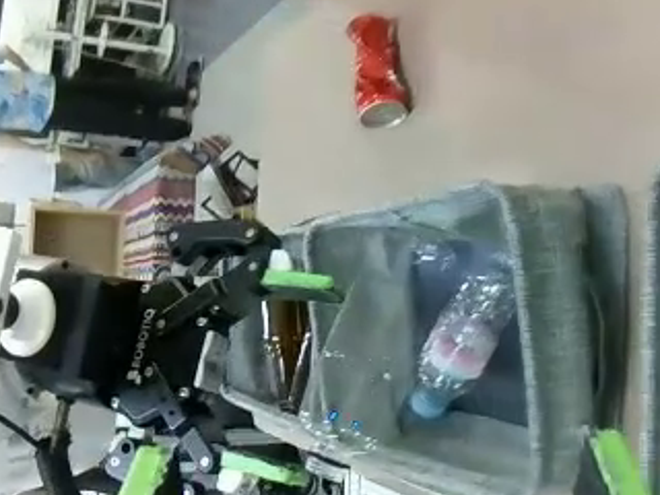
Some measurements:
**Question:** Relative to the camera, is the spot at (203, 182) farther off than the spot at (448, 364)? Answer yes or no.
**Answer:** Yes

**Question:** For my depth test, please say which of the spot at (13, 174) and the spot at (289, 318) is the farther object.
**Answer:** spot at (13, 174)

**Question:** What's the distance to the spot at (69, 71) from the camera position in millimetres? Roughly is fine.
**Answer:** 4782

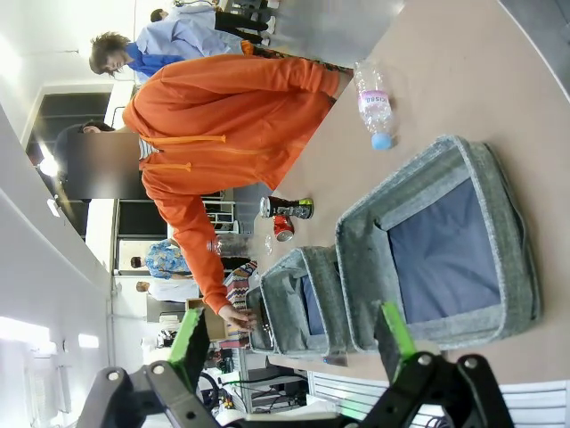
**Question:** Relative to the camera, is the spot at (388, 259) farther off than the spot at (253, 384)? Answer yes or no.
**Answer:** No

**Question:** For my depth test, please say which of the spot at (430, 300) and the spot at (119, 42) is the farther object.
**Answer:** spot at (119, 42)

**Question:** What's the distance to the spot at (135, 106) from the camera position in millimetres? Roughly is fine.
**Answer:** 888

